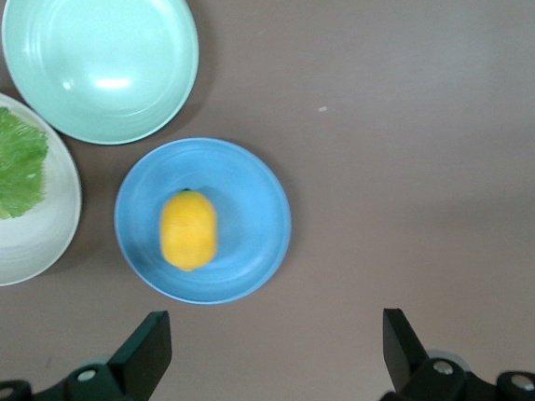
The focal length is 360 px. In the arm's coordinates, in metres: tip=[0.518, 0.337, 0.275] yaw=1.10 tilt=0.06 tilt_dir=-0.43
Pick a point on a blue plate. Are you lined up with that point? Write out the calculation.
Blue plate: at (247, 197)
Going straight down, the gripper lands at: (288, 195)
Offset right in the picture ≈ -0.048 m
Offset up in the picture ≈ 0.001 m
Picture right, in the arm's axes = (cos(yaw), sin(yaw)) = (cos(1.10), sin(1.10)) = (0.454, 0.891)
Picture up, in the arm's axes = (-sin(yaw), cos(yaw)) = (-0.891, 0.454)
Move = offset right × picture right + offset up × picture up = -0.048 × (0.454, 0.891) + 0.001 × (-0.891, 0.454) = (-0.023, -0.042) m
Goal = tip + move = (0.518, 0.337) + (-0.023, -0.042) = (0.495, 0.295) m
Length of the move = √((-0.023)² + (-0.042)²) = 0.048 m
Lined up (within 0.02 m)? 0.048 ≥ 0.02, so no
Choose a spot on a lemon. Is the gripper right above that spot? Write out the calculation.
Lemon: at (189, 218)
Going straight down, the gripper lands at: (288, 195)
Offset right in the picture ≈ -0.102 m
Offset up in the picture ≈ -0.011 m
Picture right, in the arm's axes = (cos(yaw), sin(yaw)) = (cos(1.10), sin(1.10)) = (0.454, 0.891)
Picture up, in the arm's axes = (-sin(yaw), cos(yaw)) = (-0.891, 0.454)
Move = offset right × picture right + offset up × picture up = -0.102 × (0.454, 0.891) + (-0.011) × (-0.891, 0.454) = (-0.037, -0.096) m
Goal = tip + move = (0.518, 0.337) + (-0.037, -0.096) = (0.481, 0.241) m
Length of the move = √((-0.037)² + (-0.096)²) = 0.103 m
Lined up (within 0.02 m)? 0.103 ≥ 0.02, so no
